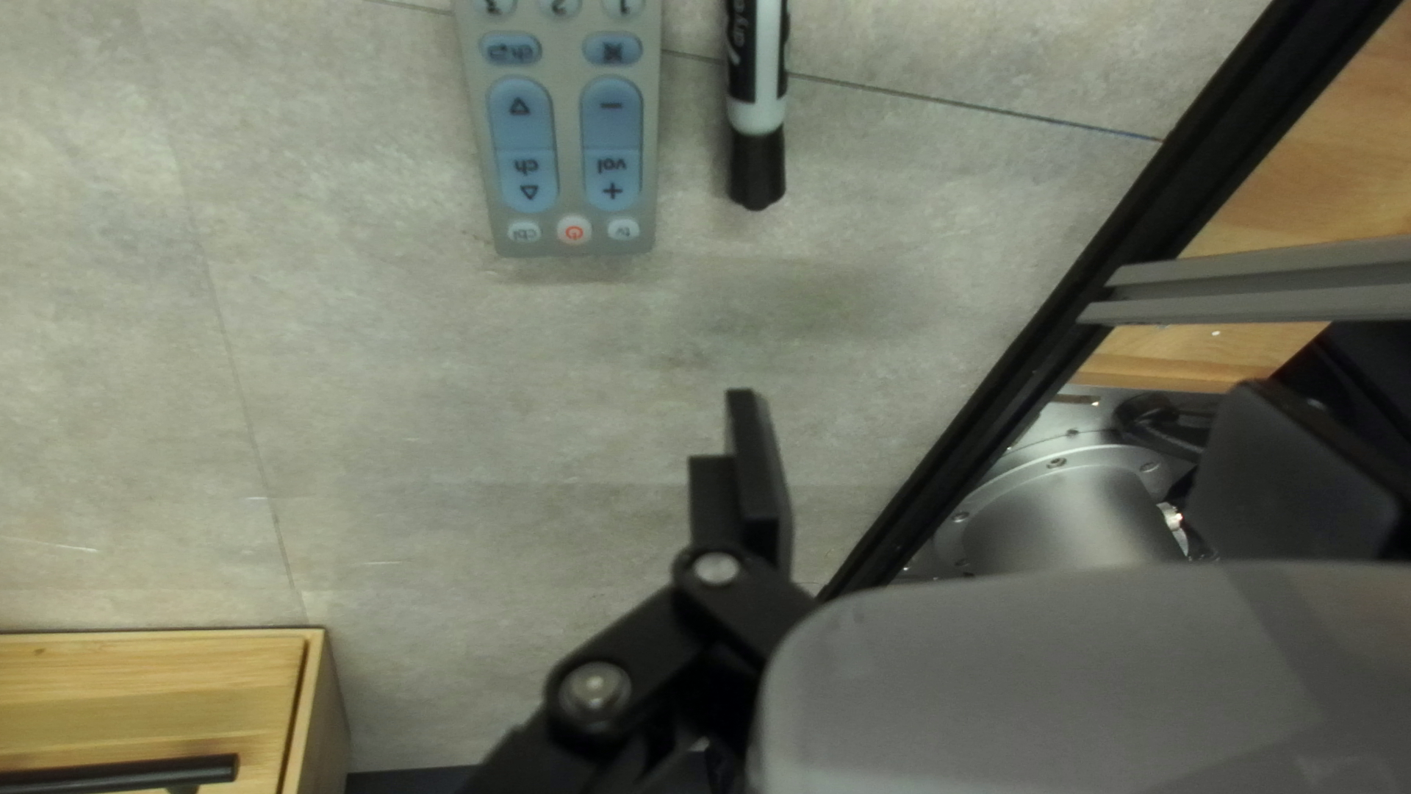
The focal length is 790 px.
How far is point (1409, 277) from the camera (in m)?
0.194
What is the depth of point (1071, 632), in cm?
7.6
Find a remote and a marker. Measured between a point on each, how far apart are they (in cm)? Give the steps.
Remote: pixel (561, 56), depth ≈ 18.6 cm
Marker: pixel (757, 78), depth ≈ 20.2 cm
Offset across the image ≈ 4.7 cm
Depth offset = 20.2 − 18.6 = 1.6 cm
Distance = √(offset across the image² + depth offset²) = √(4.7² + 1.6²) = 5.0 cm
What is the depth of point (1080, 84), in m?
0.235
